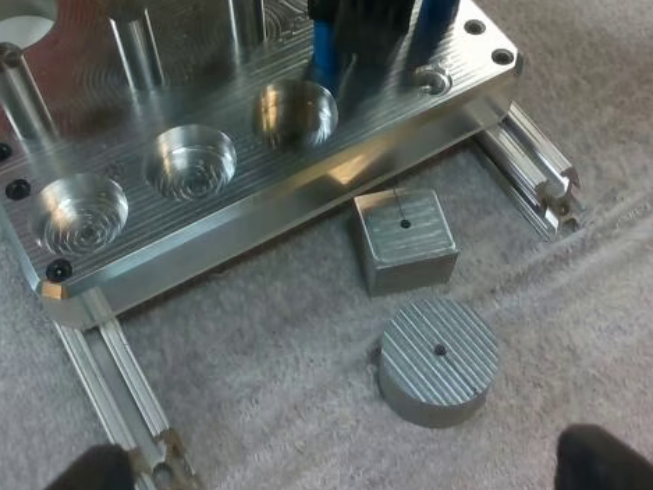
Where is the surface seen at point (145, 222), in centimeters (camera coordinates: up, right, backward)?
(1.0, -7.6, -35.5)

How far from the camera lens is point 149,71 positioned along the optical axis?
0.381m

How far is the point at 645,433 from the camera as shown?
0.370 metres

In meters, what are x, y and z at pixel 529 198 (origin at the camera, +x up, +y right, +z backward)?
(0.023, 0.099, -0.414)

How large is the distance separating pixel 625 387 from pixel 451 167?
13.6 centimetres

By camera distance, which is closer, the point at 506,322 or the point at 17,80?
the point at 17,80

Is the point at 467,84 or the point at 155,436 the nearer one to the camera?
the point at 155,436

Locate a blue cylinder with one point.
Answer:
(323, 42)

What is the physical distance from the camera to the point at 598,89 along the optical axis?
0.465 m

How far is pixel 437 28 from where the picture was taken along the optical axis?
409 millimetres

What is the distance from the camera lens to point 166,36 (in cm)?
40.5

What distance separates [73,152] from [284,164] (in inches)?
3.66

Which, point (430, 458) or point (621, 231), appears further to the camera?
point (621, 231)

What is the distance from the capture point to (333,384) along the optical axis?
37.9cm

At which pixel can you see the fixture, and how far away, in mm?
[130,95], 387 mm

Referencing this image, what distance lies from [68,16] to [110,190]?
105 millimetres

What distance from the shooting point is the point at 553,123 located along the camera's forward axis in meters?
0.454

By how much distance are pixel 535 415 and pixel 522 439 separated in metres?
0.012

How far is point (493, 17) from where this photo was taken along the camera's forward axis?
0.491 metres
